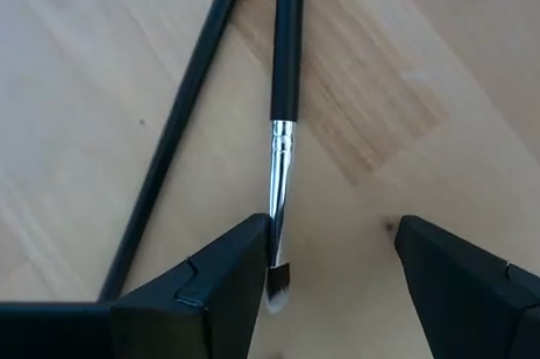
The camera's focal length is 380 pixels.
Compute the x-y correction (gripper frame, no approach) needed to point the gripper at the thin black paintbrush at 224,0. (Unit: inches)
You'd move 1.2in to the left and 2.5in up.
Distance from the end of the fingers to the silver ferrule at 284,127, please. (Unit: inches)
About 1.3in straight-line.
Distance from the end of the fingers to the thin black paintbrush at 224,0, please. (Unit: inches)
About 2.8in straight-line.
